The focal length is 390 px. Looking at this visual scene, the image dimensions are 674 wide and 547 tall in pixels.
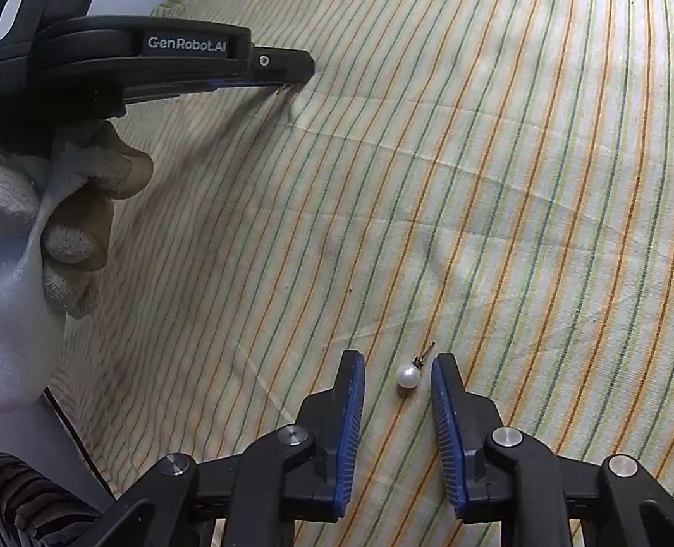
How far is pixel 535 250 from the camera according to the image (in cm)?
11.6

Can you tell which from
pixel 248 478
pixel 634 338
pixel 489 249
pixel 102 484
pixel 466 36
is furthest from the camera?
pixel 102 484

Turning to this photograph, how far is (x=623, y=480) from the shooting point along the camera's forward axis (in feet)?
0.165

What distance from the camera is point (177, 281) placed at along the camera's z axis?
0.702 ft

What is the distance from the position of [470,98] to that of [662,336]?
115mm

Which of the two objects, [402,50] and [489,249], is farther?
[402,50]

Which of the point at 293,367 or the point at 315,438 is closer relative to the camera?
the point at 315,438

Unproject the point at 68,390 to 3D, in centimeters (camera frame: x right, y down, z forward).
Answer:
(-25.1, 10.7, 28.5)

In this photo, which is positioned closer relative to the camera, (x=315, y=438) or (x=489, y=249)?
(x=315, y=438)

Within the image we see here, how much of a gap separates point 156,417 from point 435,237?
0.619ft

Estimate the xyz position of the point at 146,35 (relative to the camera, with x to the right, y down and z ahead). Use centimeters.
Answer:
(-6.4, -7.3, 9.6)

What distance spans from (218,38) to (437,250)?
0.367 ft

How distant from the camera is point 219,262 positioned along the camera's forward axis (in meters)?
0.196

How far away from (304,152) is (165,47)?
8.9cm

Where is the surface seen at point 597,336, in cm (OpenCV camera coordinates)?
(7.9, 2.1, 9.9)

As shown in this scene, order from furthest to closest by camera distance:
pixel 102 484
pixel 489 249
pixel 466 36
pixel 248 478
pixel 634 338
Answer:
pixel 102 484
pixel 466 36
pixel 489 249
pixel 634 338
pixel 248 478

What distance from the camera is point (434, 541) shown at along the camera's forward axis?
0.368ft

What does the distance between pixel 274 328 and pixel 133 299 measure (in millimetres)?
132

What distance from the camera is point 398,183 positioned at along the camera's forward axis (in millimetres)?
148

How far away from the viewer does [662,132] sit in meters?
0.094

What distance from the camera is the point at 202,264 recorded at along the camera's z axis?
20.3cm

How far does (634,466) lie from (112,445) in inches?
11.79

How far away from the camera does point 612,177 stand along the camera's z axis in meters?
0.104
